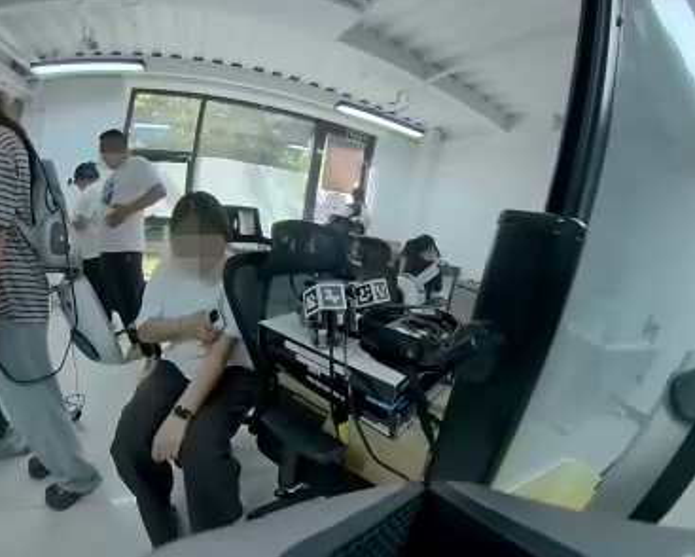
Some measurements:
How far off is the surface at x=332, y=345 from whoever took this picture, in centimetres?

Looking through the camera, the surface at x=332, y=345 is about 77.6 centimetres away.

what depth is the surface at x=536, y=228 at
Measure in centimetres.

In camera coordinates, the surface at x=536, y=228 has a depth of 10.2 centimetres.

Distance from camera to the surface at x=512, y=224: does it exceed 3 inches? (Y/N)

Y

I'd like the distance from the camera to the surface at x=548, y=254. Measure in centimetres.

The depth of the surface at x=548, y=254 is 9.8 centimetres.

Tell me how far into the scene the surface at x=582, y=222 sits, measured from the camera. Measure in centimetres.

Measured from the camera, the surface at x=582, y=222 is 10.5 centimetres away.

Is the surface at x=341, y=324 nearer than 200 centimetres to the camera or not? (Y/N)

Y

